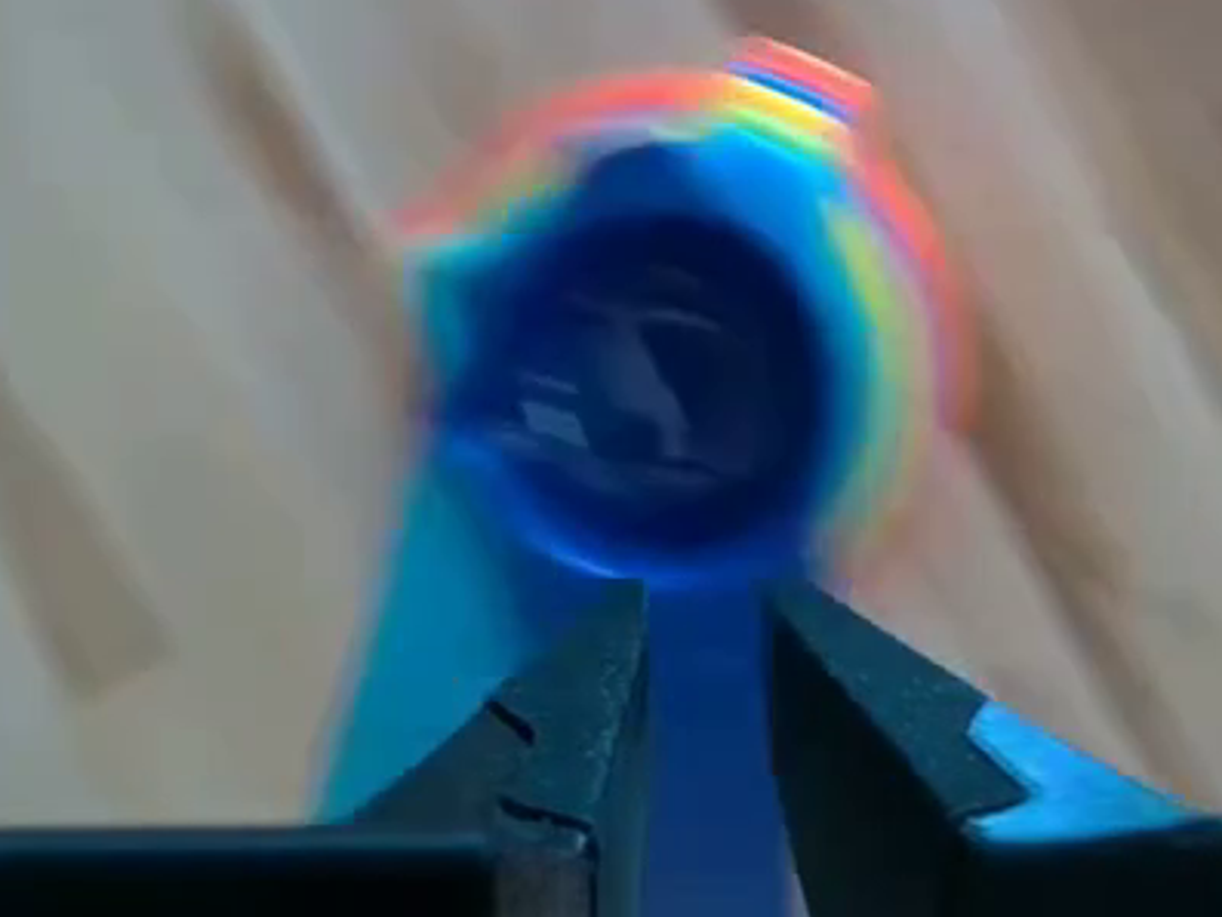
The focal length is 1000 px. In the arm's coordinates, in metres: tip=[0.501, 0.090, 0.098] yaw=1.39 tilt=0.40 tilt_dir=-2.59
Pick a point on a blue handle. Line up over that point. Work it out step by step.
Blue handle: at (423, 653)
Where the gripper would land: (754, 567)
Gap right in the image ≈ -0.049 m
Gap up in the image ≈ -0.016 m
Image right, in the arm's axes = (cos(yaw), sin(yaw)) = (cos(1.39), sin(1.39)) = (0.180, 0.984)
Image up, in the arm's axes = (-sin(yaw), cos(yaw)) = (-0.984, 0.180)
Move = gap right * image right + gap up * image up = -0.049 * (0.180, 0.984) + (-0.016) * (-0.984, 0.180) = (0.007, -0.051) m
Target = tip + move = (0.501, 0.090) + (0.007, -0.051) = (0.508, 0.039) m
Distance to move = sqrt(0.007^2 + (-0.051)^2) = 0.051 m
Already lined up (within 0.02 m)? 0.051 >= 0.02, so no
